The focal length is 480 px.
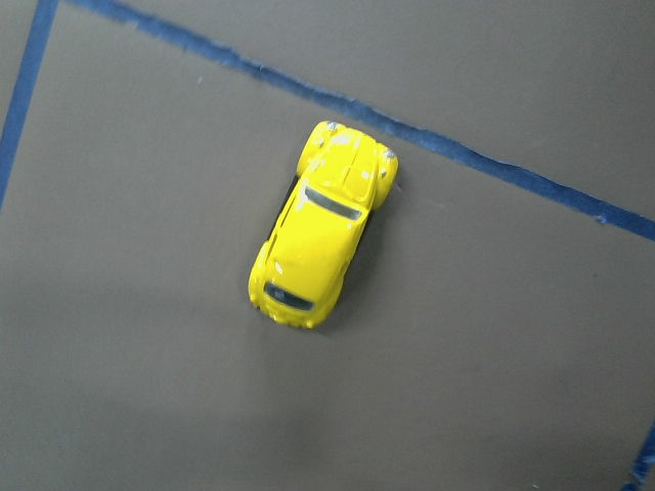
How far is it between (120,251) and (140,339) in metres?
0.051

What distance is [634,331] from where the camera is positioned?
0.873 ft

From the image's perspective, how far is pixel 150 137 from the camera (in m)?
0.254

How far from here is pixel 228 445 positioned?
0.278 m

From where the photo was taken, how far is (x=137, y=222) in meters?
0.260

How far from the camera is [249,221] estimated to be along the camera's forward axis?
0.260m

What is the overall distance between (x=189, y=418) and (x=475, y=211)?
0.656ft

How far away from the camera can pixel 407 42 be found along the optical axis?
24.6 centimetres

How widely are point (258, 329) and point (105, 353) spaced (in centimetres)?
8.8

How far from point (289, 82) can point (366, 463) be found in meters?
0.220

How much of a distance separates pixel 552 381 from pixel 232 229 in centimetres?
20.0

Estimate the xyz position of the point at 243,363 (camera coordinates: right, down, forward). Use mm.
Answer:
(-48, 66, 271)

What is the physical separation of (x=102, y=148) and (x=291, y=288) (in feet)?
0.423

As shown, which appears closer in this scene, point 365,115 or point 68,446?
point 365,115

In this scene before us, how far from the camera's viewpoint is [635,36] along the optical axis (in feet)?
0.801

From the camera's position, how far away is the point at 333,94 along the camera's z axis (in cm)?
25.0

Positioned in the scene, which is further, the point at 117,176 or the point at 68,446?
the point at 68,446

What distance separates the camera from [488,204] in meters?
0.257

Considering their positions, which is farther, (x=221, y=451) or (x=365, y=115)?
(x=221, y=451)

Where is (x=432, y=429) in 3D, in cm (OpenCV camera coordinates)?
(6.0, 10.5, 27.6)

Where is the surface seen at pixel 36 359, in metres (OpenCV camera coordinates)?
(-0.167, 0.064, 0.271)
